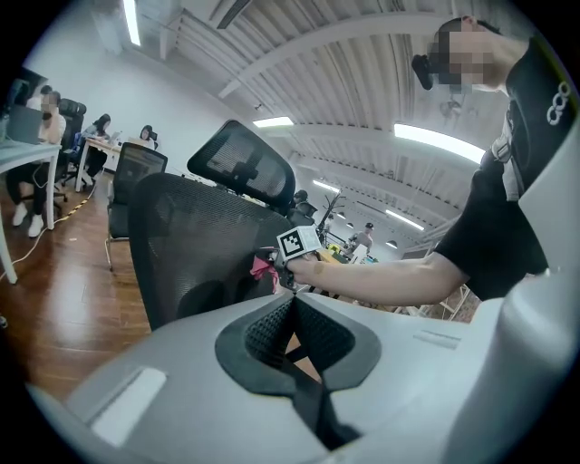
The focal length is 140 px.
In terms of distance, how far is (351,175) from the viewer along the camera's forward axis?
336.6 centimetres

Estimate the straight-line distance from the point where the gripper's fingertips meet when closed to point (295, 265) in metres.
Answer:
0.212

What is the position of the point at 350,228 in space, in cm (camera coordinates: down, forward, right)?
(1.9, 451.0, 202.0)

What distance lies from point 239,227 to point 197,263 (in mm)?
149

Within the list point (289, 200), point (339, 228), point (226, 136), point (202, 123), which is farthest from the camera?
point (339, 228)

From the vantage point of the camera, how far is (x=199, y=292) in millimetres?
288

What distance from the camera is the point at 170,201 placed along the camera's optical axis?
0.740 feet

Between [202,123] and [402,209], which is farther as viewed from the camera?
[402,209]

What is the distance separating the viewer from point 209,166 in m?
0.265

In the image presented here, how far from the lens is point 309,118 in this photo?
7.908 feet

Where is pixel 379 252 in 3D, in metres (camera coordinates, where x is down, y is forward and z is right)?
(0.837, 4.226, 3.024)

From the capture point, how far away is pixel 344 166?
136.95 inches

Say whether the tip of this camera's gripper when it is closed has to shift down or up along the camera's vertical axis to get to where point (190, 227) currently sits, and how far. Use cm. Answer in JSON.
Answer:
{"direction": "up", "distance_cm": 5.6}

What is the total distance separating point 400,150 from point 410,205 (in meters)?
2.176

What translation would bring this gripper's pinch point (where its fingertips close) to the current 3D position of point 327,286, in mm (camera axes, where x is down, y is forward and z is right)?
(74, 168, 70)

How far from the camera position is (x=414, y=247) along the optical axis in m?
3.552

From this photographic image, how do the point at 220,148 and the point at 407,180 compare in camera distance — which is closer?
the point at 220,148

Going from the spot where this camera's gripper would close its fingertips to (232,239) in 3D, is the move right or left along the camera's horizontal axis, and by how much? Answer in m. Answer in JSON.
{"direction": "left", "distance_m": 0.174}

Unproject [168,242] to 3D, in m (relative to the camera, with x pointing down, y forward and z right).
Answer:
(0.030, 0.229, -0.260)

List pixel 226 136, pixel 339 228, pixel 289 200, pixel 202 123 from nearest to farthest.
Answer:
pixel 226 136 < pixel 289 200 < pixel 202 123 < pixel 339 228

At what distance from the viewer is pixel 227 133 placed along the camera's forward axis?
0.250 m

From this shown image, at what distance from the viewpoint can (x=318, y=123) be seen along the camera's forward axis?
8.056 ft

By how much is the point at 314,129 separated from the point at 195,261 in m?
3.222

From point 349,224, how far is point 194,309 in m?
4.834

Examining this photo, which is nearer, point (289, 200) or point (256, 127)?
point (289, 200)

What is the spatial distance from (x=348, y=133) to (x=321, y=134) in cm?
58.8

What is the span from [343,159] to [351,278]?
149.51 inches
